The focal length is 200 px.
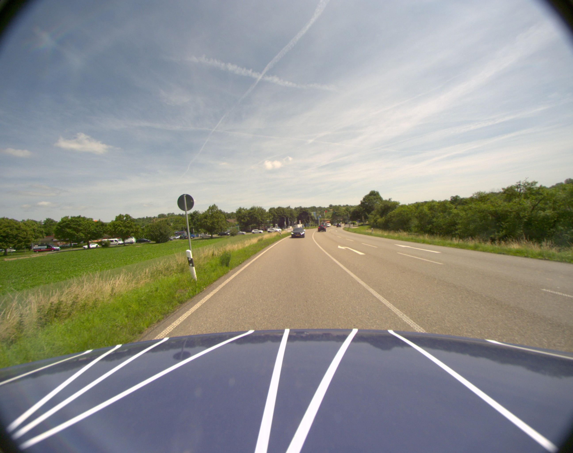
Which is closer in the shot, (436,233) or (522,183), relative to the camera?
(522,183)

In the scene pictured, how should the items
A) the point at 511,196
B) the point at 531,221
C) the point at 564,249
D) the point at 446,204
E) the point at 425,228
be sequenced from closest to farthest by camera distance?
the point at 564,249, the point at 531,221, the point at 511,196, the point at 446,204, the point at 425,228

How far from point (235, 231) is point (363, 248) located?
187 ft

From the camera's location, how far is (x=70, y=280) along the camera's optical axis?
15.2 metres

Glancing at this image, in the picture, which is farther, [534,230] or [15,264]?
[15,264]

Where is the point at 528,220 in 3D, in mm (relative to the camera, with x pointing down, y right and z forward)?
(-623, 17682, 14766)

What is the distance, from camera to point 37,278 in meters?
16.6

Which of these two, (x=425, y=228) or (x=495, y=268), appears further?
(x=425, y=228)

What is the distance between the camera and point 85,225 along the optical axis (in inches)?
2376

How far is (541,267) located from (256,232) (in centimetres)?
6966

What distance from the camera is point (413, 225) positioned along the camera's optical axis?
3441cm

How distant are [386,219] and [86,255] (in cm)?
6269

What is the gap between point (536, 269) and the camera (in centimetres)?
676

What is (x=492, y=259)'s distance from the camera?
8.65 meters

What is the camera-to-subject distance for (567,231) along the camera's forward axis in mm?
13445

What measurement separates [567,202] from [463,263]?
13.3 m

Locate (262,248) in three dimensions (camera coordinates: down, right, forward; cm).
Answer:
(148, -185, 1476)

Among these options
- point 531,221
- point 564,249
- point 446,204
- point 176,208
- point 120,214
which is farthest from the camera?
point 120,214

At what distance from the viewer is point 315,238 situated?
81.4 feet

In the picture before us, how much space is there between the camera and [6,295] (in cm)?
1204

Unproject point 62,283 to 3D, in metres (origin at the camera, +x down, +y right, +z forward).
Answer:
(3.56, -14.67, 13.13)

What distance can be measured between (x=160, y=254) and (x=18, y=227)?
182 ft

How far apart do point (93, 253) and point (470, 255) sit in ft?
181
